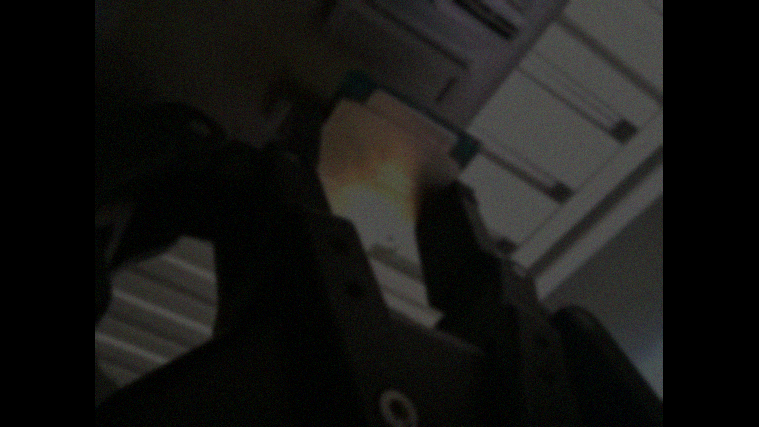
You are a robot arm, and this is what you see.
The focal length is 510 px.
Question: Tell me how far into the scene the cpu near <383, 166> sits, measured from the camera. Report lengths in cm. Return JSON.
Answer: {"estimate_cm": 13.9}

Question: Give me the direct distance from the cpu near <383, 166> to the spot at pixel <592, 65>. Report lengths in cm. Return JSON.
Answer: {"estimate_cm": 12.5}

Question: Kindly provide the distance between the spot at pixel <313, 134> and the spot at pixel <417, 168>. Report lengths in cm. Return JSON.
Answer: {"estimate_cm": 3.1}

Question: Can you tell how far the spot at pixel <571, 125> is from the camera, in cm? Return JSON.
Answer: {"estimate_cm": 22.9}

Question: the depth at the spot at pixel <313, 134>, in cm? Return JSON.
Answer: {"estimate_cm": 12.8}

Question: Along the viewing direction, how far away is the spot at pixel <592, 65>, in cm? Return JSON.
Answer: {"estimate_cm": 21.2}

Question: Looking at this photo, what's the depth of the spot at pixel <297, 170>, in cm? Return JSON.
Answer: {"estimate_cm": 11.1}

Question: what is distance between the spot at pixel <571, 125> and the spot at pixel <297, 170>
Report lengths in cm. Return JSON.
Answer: {"estimate_cm": 16.0}

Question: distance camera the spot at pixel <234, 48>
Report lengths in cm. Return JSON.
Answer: {"estimate_cm": 19.4}

